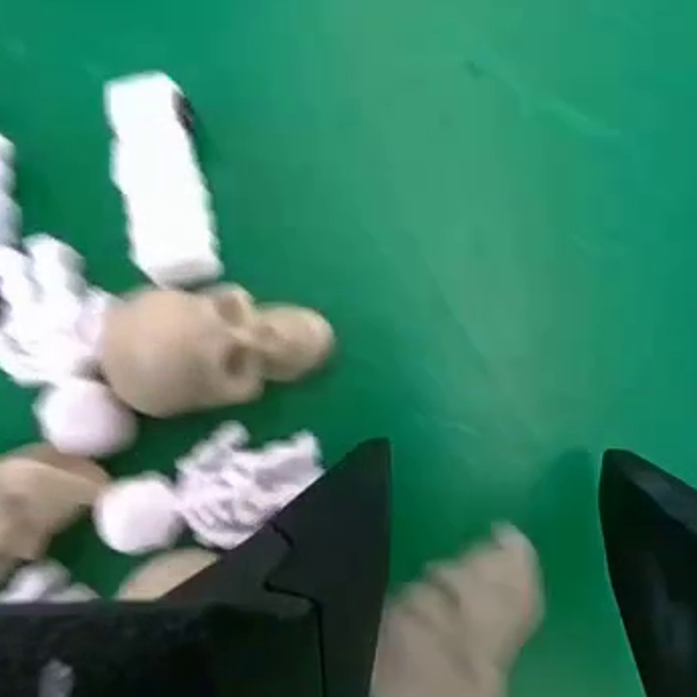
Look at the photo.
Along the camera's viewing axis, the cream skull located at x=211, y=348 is 4 inches out.
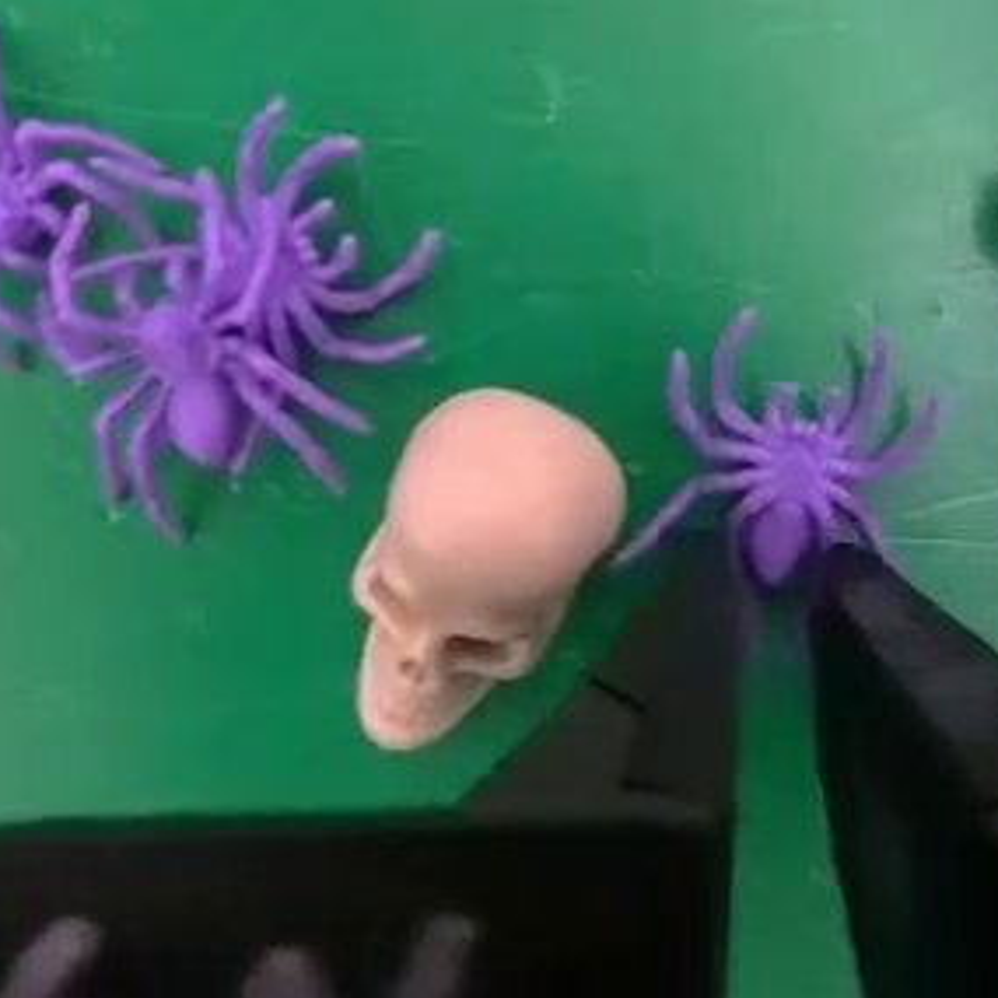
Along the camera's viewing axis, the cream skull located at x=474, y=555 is 3 inches out.
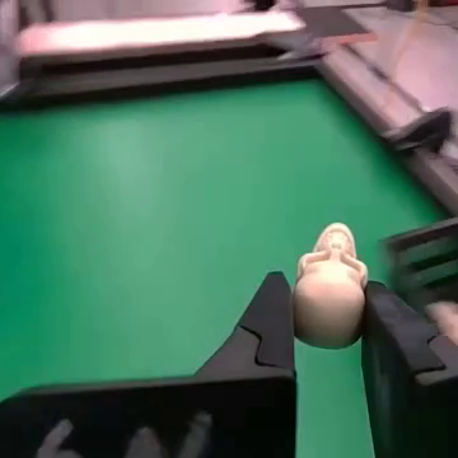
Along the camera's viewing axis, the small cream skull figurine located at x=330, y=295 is 4 inches out.
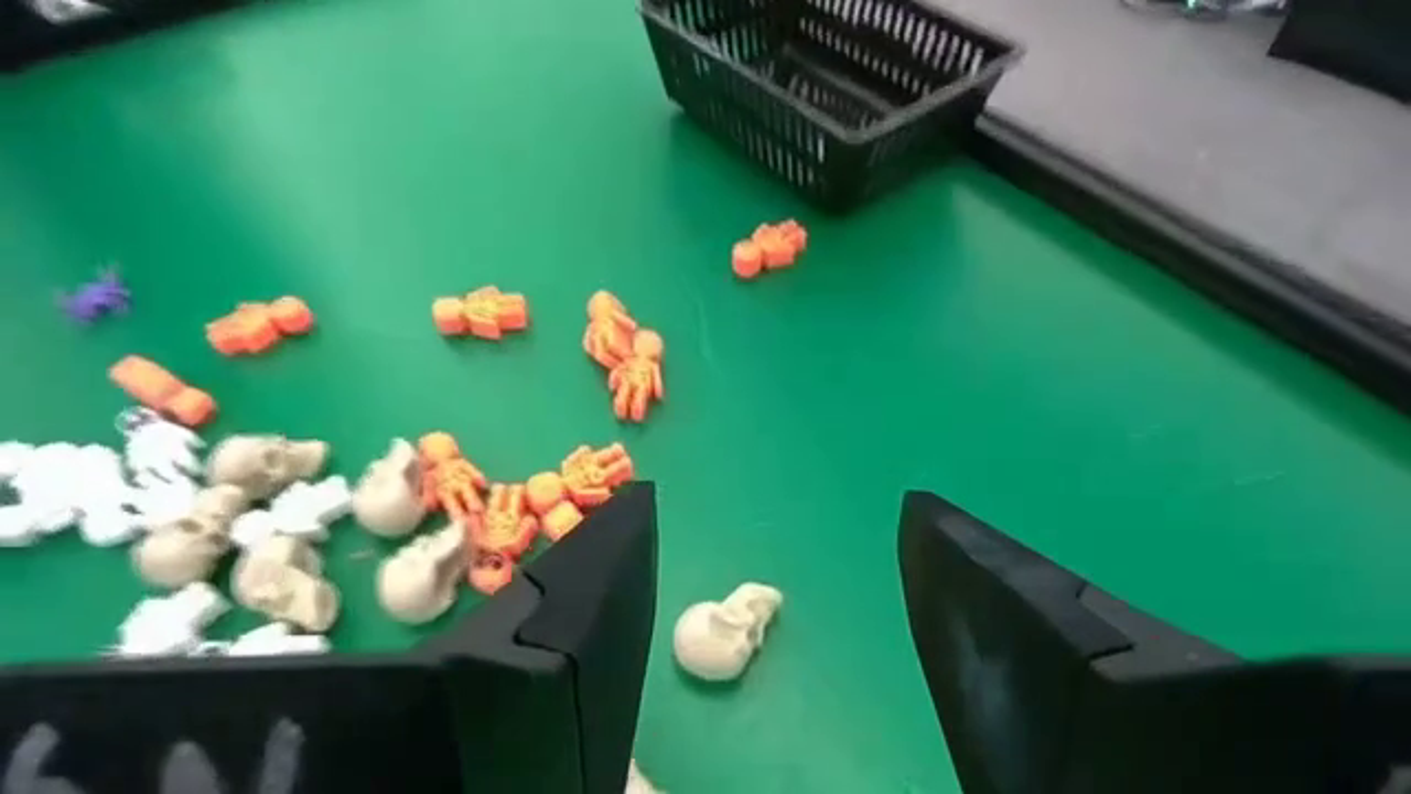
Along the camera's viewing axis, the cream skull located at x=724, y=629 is 8 inches out.
